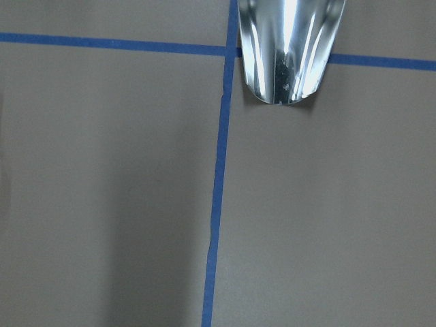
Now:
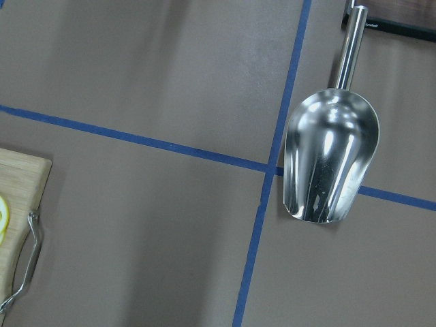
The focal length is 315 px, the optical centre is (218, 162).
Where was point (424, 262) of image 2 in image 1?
[412, 130]
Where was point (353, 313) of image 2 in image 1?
[337, 195]
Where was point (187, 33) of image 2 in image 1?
out of view
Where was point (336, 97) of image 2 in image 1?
out of view
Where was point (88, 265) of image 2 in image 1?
[48, 188]
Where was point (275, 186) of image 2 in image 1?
[238, 70]
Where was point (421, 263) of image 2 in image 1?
[409, 131]
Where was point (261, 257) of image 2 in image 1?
[231, 151]
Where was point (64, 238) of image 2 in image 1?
[16, 163]
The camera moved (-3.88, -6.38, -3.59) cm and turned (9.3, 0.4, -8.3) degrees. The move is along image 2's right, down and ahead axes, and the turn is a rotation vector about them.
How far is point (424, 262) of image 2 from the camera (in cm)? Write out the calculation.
Match in image 1: (412, 130)
Lens distortion: small
Without the rotation = (412, 130) rotated by (-9.3, -0.4, 8.3) degrees = (409, 209)
Disparity in y = 209 - 262 = -53 px
Pixels from centre = 209 - 162 = 47 px
Depth = (focal length · move down - pixels from centre · move ahead) / disparity = (315 · (-6.38) - 47 · (-3.59)) / (-53) = (-2009.7 - (-168.73)) / (-53) = -1840.97 / (-53) = 34.7 cm
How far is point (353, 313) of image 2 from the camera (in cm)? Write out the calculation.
Match in image 1: (337, 195)
Lens distortion: small
Without the rotation = (337, 195) rotated by (-9.3, -0.4, 8.3) degrees = (329, 265)
Disparity in y = 265 - 313 = -48 px
Pixels from centre = 265 - 162 = 103 px
Depth = (focal length · move down - pixels from centre · move ahead) / disparity = (315 · (-6.38) - 103 · (-3.59)) / (-48) = (-2009.7 - (-369.77)) / (-48) = -1639.93 / (-48) = 34.2 cm
